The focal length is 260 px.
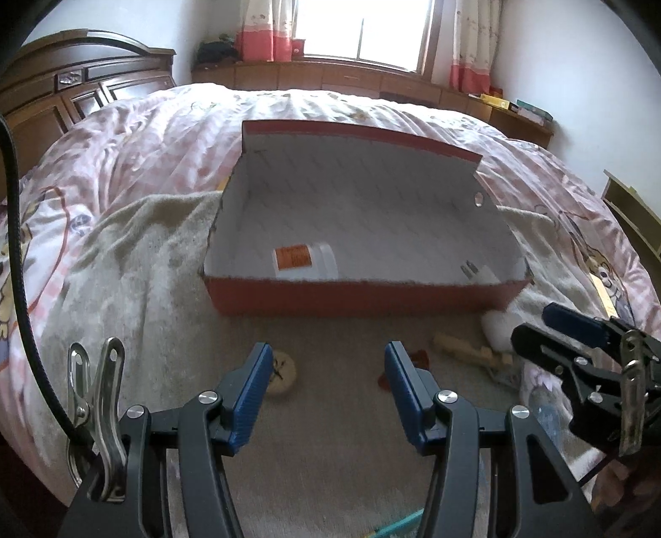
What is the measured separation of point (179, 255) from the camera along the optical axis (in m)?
0.220

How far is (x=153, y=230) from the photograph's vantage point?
23.3cm

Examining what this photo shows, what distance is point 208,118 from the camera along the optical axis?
0.413 m

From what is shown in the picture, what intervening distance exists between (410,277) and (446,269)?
46 millimetres

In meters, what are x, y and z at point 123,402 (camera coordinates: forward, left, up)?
(0.120, 0.146, -0.091)

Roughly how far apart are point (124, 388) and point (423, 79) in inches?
122.99

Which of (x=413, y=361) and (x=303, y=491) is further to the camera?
(x=413, y=361)

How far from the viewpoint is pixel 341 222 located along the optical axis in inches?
10.53

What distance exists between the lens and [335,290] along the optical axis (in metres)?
0.165

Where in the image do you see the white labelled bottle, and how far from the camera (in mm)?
(305,260), 177 mm

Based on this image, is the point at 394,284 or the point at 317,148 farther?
the point at 317,148

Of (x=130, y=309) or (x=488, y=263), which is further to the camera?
(x=488, y=263)

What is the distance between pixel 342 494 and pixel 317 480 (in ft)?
0.064

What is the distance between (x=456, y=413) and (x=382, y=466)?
107mm

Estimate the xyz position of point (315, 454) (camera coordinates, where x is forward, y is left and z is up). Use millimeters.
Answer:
(133, 9, -116)

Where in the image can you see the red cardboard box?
[356,298]

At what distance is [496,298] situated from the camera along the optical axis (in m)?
0.194

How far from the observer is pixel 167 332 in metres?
0.168

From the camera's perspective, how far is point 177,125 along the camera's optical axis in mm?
463
